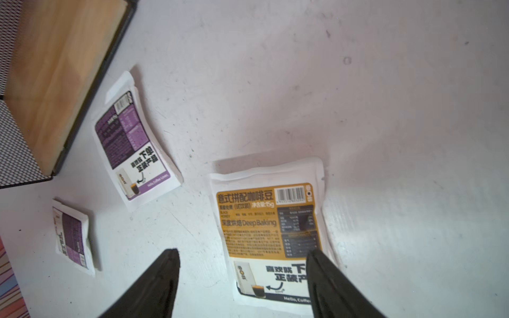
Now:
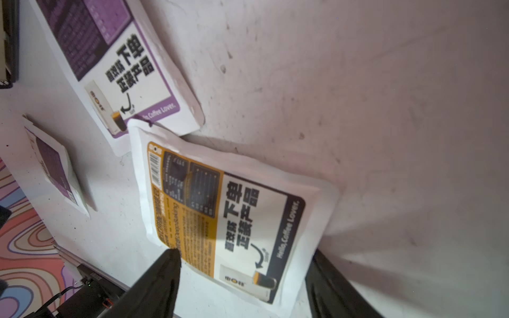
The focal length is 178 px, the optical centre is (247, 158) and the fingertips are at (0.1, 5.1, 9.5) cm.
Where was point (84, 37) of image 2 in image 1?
[122, 148]
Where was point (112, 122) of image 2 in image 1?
[130, 190]
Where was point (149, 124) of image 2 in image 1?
[152, 187]
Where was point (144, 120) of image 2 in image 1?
[150, 185]
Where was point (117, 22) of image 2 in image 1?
[141, 142]
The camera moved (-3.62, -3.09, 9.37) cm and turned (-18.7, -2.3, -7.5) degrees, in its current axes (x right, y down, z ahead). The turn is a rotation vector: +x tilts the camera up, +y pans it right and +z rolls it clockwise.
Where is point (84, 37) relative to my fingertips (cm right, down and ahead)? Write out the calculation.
Match in image 1: (122, 148)
Lens distortion: small
With the camera's turn undone = (122, 148) rotated by (18.7, 2.3, 7.5) degrees = (128, 70)
Parallax in x = 128 − 84 = 44 px
Pixels from centre = 128 − 247 = -119 px
Depth = (focal length × move right − pixels from centre × move ahead) / parallax = (178 × (-3.62) − (-119) × 9.37) / 44 = (-644.36 − (-1115.03)) / 44 = 470.67 / 44 = 10.7 cm
Right of the camera ≈ -9.8 cm
Down from the camera ≈ -6.8 cm
Offset = (right, down, depth) − fingertips = (-9.8, -6.8, 10.7) − (0.1, 5.1, 9.5) = (-9.9, -11.9, 1.2) cm
Between the fingers? no
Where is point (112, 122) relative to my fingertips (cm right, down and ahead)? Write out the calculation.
Match in image 1: (130, 190)
Lens distortion: small
With the camera's turn undone = (130, 190) rotated by (18.7, 2.3, 7.5) degrees = (140, 117)
Parallax in x = 140 − 112 = 28 px
Pixels from centre = 140 − 247 = -107 px
Depth = (focal length × move right − pixels from centre × move ahead) / parallax = (178 × (-3.62) − (-107) × 9.37) / 28 = (-644.36 − (-1002.59)) / 28 = 358.23 / 28 = 12.8 cm
Right of the camera ≈ -9.7 cm
Down from the camera ≈ -2.4 cm
Offset = (right, down, depth) − fingertips = (-9.7, -2.4, 12.8) − (0.1, 5.1, 9.5) = (-9.8, -7.5, 3.3) cm
Between the fingers? no
